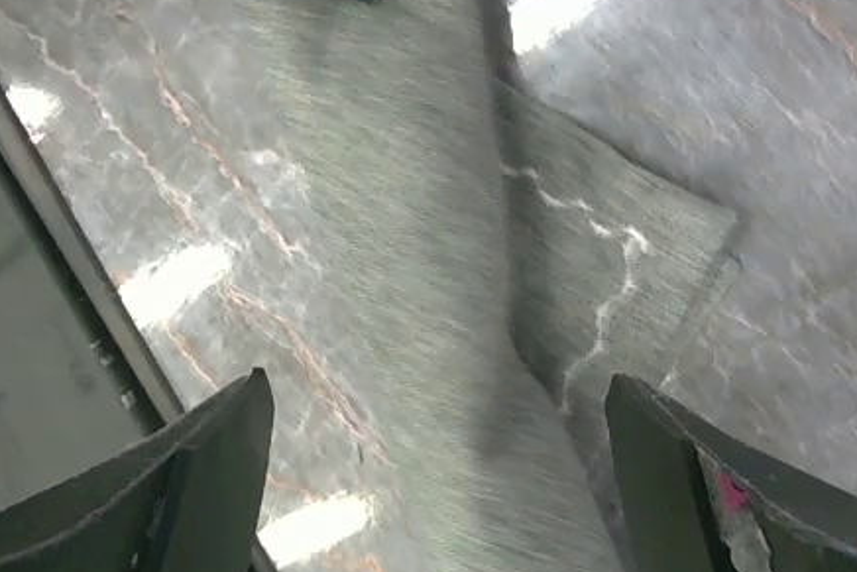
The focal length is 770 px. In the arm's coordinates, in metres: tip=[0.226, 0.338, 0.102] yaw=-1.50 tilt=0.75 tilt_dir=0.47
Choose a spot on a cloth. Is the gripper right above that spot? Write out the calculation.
Cloth: pixel (498, 284)
Going straight down, the gripper lands at: (545, 303)
Error right in the image ≈ -0.007 m
Error up in the image ≈ 0.011 m
Image right, in the arm's axes = (cos(yaw), sin(yaw)) = (cos(-1.50), sin(-1.50)) = (0.071, -0.997)
Image up, in the arm's axes = (-sin(yaw), cos(yaw)) = (0.997, 0.071)
Move = error right × image right + error up × image up = -0.007 × (0.071, -0.997) + 0.011 × (0.997, 0.071) = (0.010, 0.008) m
Target = tip + move = (0.226, 0.338) + (0.010, 0.008) = (0.236, 0.346) m
Length of the move = √(0.010² + 0.008²) = 0.013 m
Lined up (within 0.02 m)? 0.013 < 0.02, so yes
